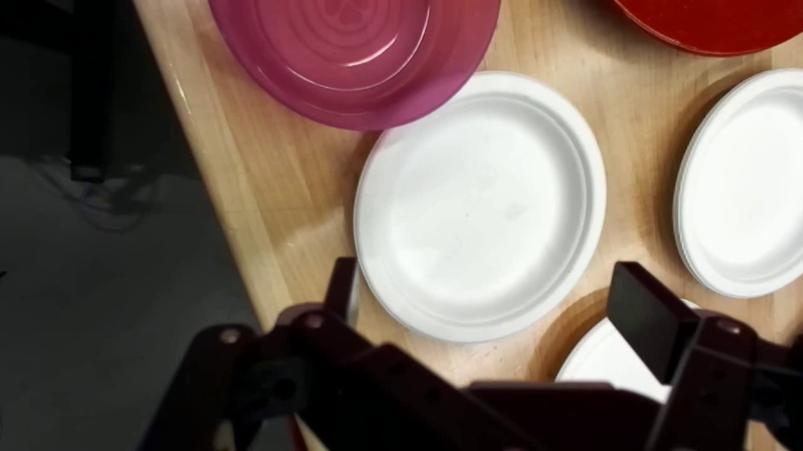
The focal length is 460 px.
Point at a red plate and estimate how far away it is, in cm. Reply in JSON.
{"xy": [728, 22], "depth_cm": 26.5}
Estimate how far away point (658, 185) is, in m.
0.30
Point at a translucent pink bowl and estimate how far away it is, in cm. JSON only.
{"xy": [351, 69], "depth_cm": 22.6}
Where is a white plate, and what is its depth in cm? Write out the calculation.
Position in the image: (470, 213)
Opposite edges: (368, 286), (595, 139)
Apparent span = √((595 − 368)² + (286 − 139)²) = 270 px
Physical span ≈ 15.2 cm
Depth = focal length × physical span ÷ apparent span = 460 × 15.2 ÷ 270 = 25.9 cm
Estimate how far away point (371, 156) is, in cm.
22.9
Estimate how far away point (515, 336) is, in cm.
29.4
